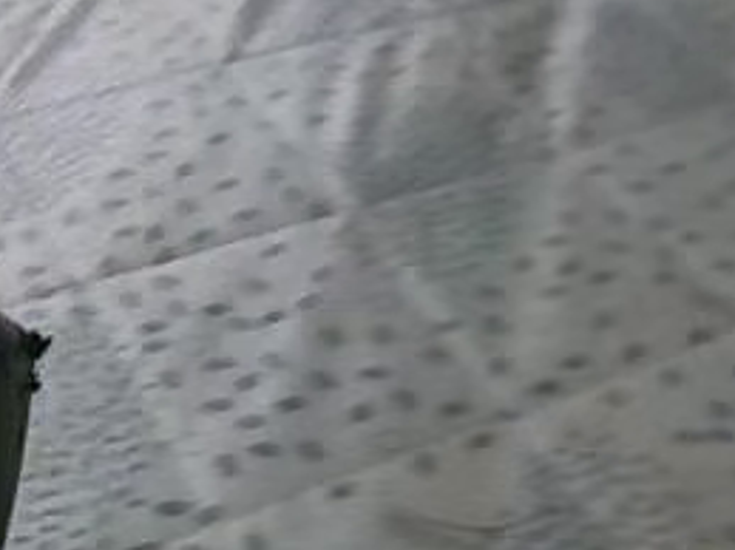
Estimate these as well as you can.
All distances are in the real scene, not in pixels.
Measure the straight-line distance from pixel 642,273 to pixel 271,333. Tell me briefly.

I get 13.1 centimeters.

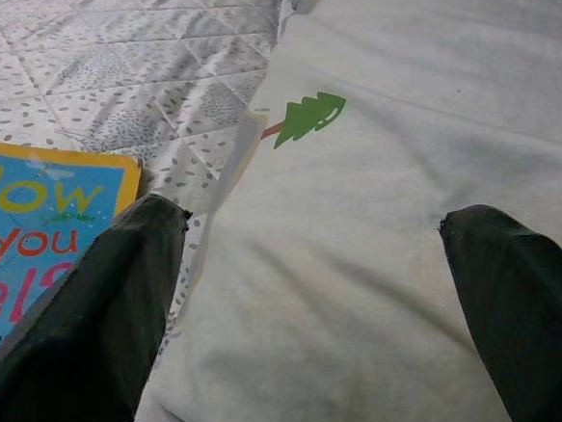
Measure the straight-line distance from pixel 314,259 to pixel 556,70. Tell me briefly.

I get 15.5 centimeters.

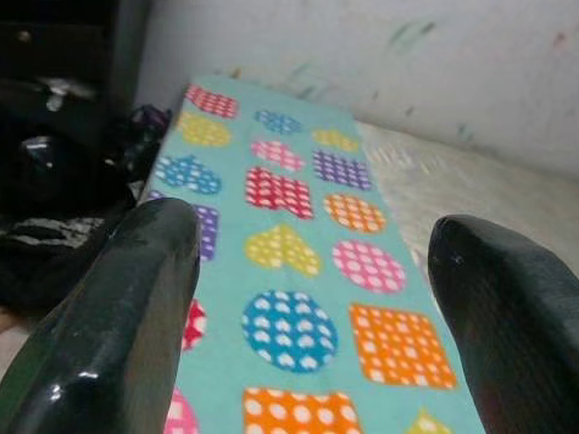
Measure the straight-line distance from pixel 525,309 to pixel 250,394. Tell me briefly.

I get 52.3 centimeters.

